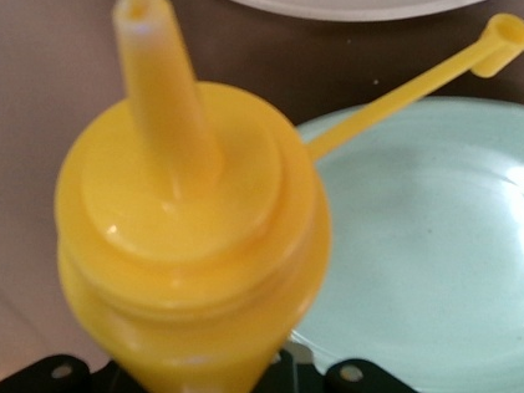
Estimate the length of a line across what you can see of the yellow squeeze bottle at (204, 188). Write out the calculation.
Real span ≈ 4.9 cm
Edges: (77, 317), (280, 112)
Apparent span = sqrt((280 - 77)^2 + (317 - 112)^2) = 289 px
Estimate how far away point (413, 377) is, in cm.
24.9
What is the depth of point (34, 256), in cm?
27.5
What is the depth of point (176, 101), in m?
0.067
